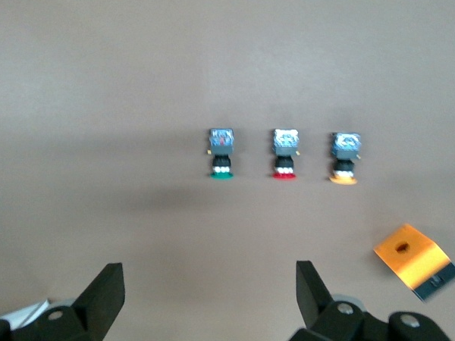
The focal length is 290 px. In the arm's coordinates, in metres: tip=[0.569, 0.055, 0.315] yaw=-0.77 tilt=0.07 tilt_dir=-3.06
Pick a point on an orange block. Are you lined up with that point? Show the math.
Orange block: pixel (413, 262)
Going straight down, the gripper lands at: (229, 167)
Offset right in the image ≈ 0.265 m
Offset up in the image ≈ -0.134 m
Image right, in the arm's axes = (cos(yaw), sin(yaw)) = (cos(-0.77), sin(-0.77)) = (0.718, -0.696)
Image up, in the arm's axes = (-sin(yaw), cos(yaw)) = (0.696, 0.718)
Move = offset right · image right + offset up · image up = 0.265 · (0.718, -0.696) + (-0.134) · (0.696, 0.718) = (0.097, -0.281) m
New position = tip + move = (0.569, 0.055) + (0.097, -0.281) = (0.666, -0.226) m
Distance to move = √(0.097² + (-0.281)²) = 0.297 m
Lined up (within 0.02 m)? 0.297 ≥ 0.02, so no
